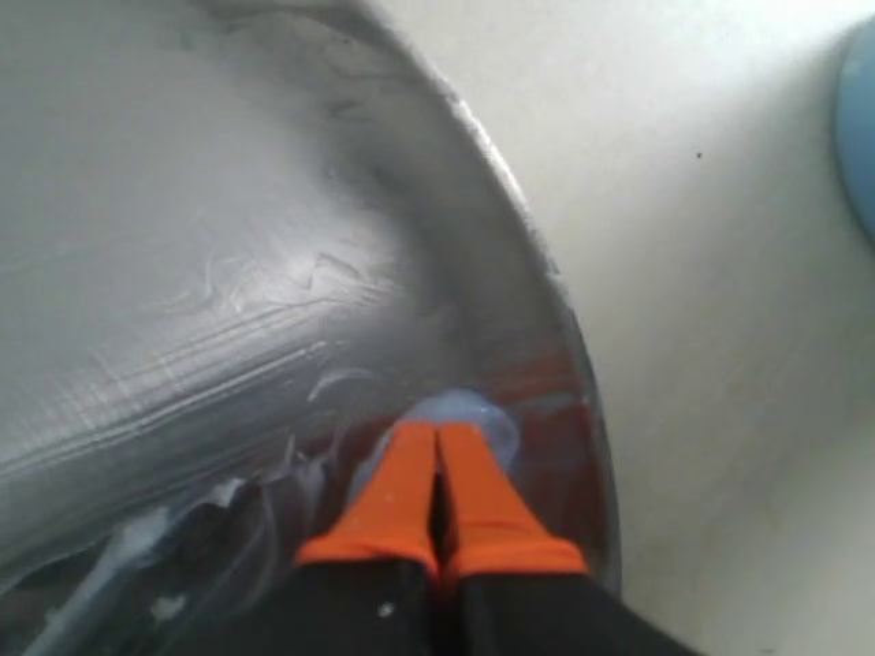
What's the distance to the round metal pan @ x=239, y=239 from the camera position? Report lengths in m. about 0.123 meters
